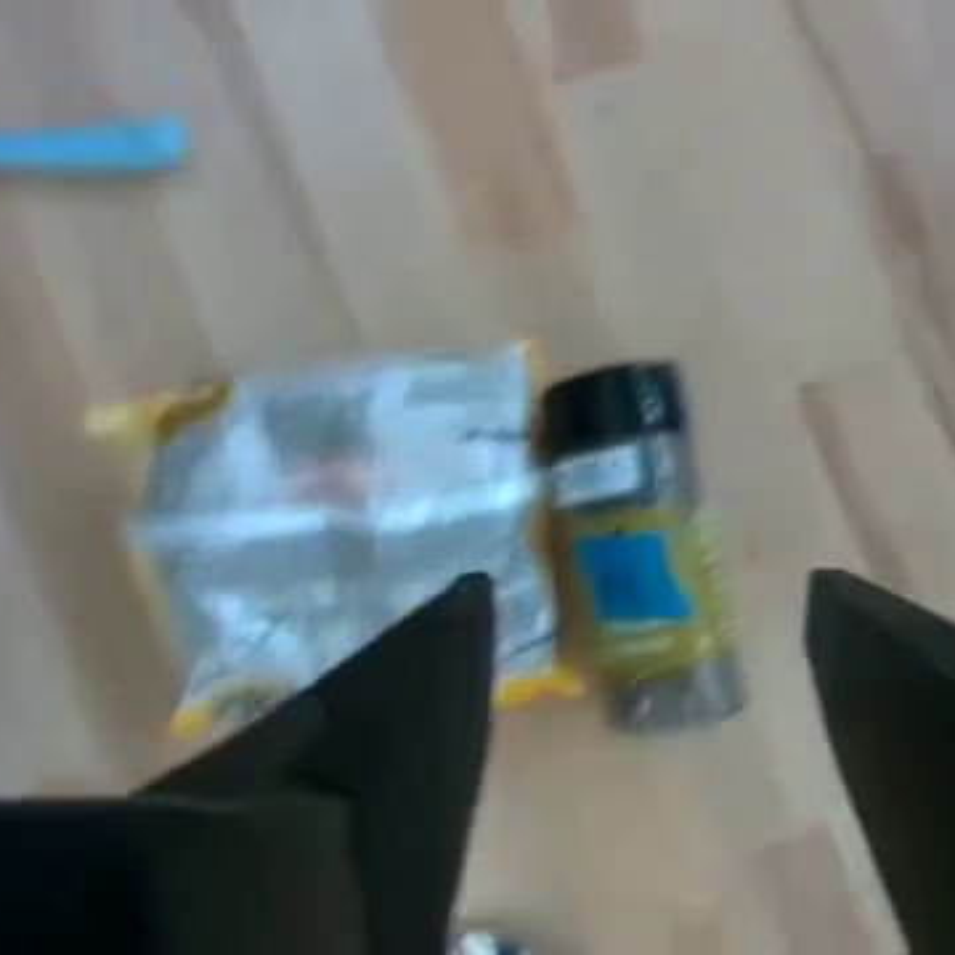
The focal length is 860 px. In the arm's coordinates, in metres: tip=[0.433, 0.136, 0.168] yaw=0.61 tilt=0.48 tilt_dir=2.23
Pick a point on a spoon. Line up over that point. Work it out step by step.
Spoon: at (126, 147)
Where the gripper would land: (639, 600)
Error right in the picture ≈ -0.168 m
Error up in the picture ≈ 0.147 m
Picture right, in the arm's axes = (cos(yaw), sin(yaw)) = (cos(0.61), sin(0.61)) = (0.820, 0.573)
Picture up, in the arm's axes = (-sin(yaw), cos(yaw)) = (-0.573, 0.820)
Move = error right * picture right + error up * picture up = -0.168 * (0.820, 0.573) + 0.147 * (-0.573, 0.820) = (-0.222, 0.024) m
Target = tip + move = (0.433, 0.136) + (-0.222, 0.024) = (0.211, 0.160) m
Distance to move = sqrt((-0.222)^2 + 0.024^2) = 0.223 m
Lined up to begin with (within 0.02 m)? 0.223 >= 0.02, so no
